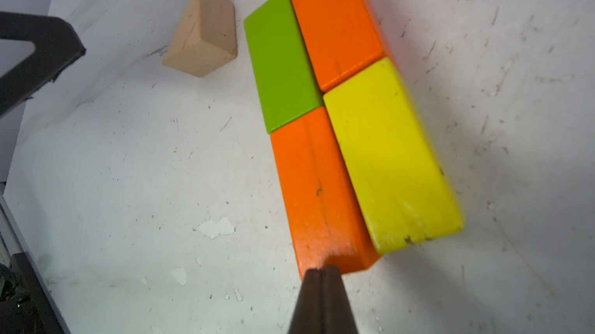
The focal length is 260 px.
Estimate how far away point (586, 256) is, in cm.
8.6
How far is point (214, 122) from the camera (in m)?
0.185
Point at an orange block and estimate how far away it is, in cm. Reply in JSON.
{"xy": [325, 218], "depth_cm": 10.0}
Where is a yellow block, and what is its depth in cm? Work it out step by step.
Position in the image: (408, 202)
Edges: (348, 171), (430, 141)
Size in the image = sqrt((430 - 348)**2 + (171 - 141)**2) = 87 px
True size ~ 3.0 cm
Depth = focal length * true size / size in the image = 260 * 3.0 / 87 = 9.0 cm
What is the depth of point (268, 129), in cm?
12.0
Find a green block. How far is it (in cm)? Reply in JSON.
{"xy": [289, 90], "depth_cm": 11.7}
